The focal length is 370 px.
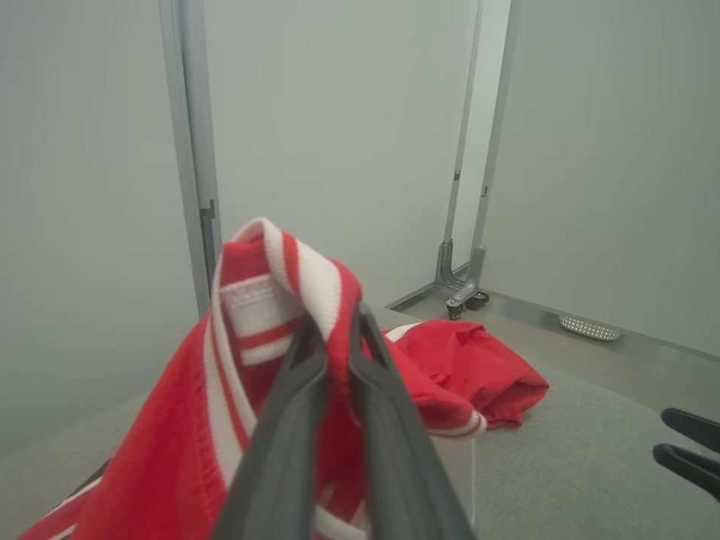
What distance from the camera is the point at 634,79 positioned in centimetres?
73.3

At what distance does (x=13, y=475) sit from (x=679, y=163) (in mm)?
1067

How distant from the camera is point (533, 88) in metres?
0.837

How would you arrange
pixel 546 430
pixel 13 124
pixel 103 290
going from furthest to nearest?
pixel 103 290, pixel 13 124, pixel 546 430

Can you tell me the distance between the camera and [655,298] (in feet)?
2.574

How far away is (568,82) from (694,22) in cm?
21.5

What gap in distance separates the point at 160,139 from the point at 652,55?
899 millimetres

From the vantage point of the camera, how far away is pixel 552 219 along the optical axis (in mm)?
860

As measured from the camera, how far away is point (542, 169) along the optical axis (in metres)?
0.852

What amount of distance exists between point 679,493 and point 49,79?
821 mm

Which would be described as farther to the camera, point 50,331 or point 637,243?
point 637,243

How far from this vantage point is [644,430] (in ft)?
1.260

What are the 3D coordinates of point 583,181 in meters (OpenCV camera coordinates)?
(0.480, -0.190, 0.812)

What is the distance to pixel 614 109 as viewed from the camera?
2.500 feet

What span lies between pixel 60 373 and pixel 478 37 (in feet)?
4.153

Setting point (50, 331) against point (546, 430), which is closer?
point (546, 430)

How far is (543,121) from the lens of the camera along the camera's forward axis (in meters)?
0.837

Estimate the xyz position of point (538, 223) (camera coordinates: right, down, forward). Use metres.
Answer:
(0.412, -0.107, 0.875)

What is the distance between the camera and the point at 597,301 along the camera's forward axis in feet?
2.805

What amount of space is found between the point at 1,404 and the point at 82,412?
118 mm

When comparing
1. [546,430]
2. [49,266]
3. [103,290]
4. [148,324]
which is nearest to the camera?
[546,430]

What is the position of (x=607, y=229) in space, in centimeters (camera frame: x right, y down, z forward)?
(52.9, -8.6, 80.3)

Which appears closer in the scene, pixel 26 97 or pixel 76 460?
pixel 76 460
